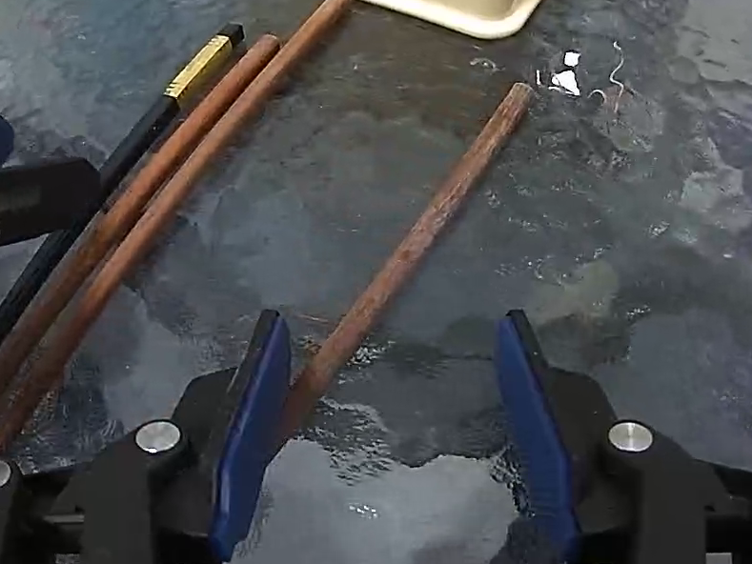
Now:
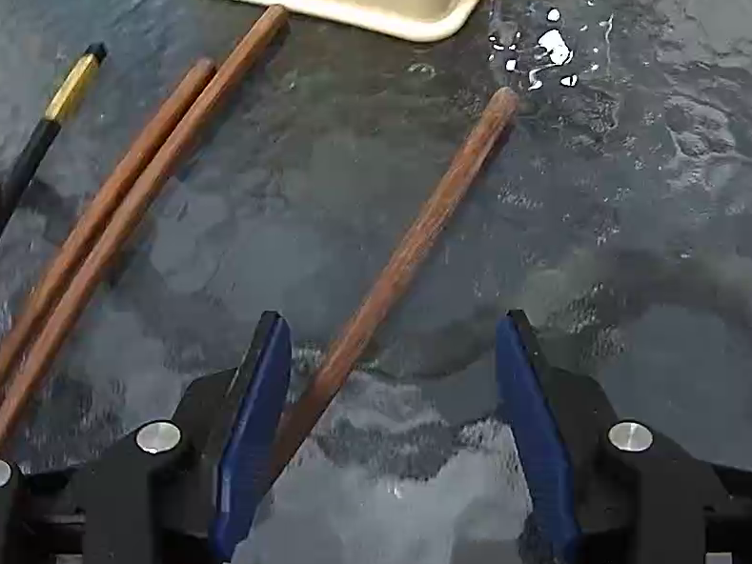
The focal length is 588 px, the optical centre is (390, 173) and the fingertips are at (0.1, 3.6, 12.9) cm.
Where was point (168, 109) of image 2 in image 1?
[229, 81]
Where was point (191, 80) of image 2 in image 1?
[254, 55]
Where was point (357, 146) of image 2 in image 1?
[419, 131]
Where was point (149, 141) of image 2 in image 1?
[207, 111]
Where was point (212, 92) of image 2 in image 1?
[274, 69]
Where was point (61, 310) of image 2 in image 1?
[97, 284]
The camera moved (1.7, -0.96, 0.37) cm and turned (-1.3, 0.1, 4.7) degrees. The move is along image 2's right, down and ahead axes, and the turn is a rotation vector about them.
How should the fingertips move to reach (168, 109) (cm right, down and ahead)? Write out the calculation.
Match in image 1: (229, 81)
Lens distortion: too large to triangulate
Depth by eye ≈ 17.8 cm
Right of the camera ≈ -7.1 cm
Down from the camera ≈ -2.1 cm
From the fingertips = (right, down, depth) - fingertips = (-7.1, -2.1, 17.8) - (0.1, 3.6, 12.9) = (-7.2, -5.7, 4.9) cm
Is that point where the fingertips would close? no
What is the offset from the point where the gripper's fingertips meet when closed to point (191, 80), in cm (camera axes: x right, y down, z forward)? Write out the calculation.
Match in image 1: (254, 55)
Lens distortion: too large to triangulate
Depth by eye ≈ 18.5 cm
Right of the camera ≈ -6.6 cm
Down from the camera ≈ -3.1 cm
From the fingertips = (right, down, depth) - fingertips = (-6.6, -3.1, 18.5) - (0.1, 3.6, 12.9) = (-6.7, -6.7, 5.6) cm
Is that point where the fingertips would close? no
